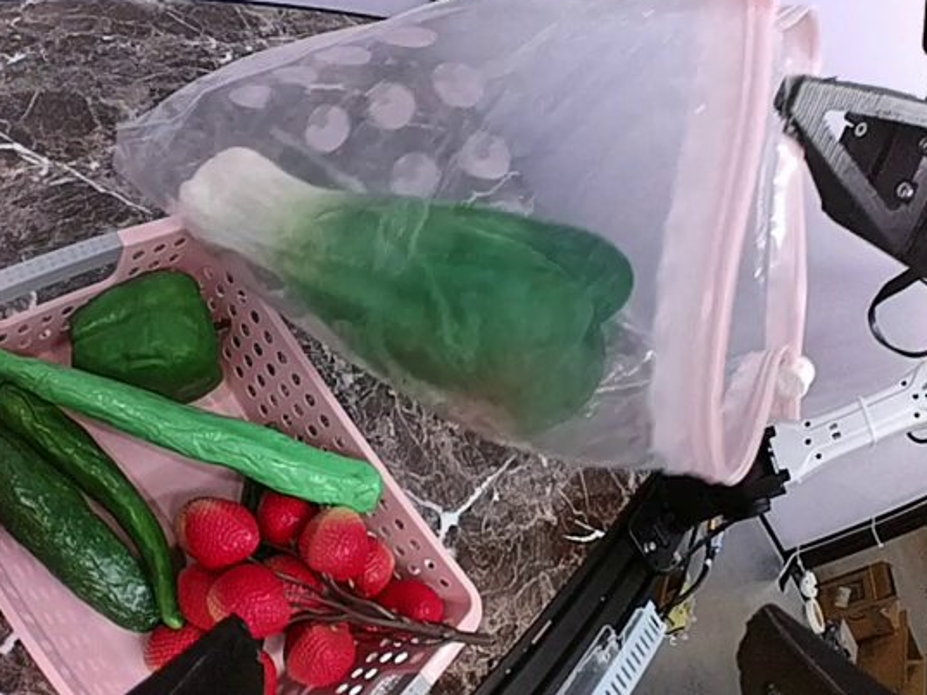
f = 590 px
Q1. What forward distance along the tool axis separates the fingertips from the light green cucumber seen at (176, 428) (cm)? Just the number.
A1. 16.3

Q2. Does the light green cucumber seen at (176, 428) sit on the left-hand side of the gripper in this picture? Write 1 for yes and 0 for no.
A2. 1

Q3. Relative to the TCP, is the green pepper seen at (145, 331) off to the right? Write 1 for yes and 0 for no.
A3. 0

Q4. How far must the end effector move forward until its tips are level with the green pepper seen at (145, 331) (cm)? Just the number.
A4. 19.5

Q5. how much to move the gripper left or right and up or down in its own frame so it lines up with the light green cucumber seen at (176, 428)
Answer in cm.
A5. 16.1 left / 6.4 down

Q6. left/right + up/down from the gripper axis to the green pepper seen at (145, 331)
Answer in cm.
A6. 18.7 left / 2.4 down

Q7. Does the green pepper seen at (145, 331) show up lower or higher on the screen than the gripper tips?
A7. higher

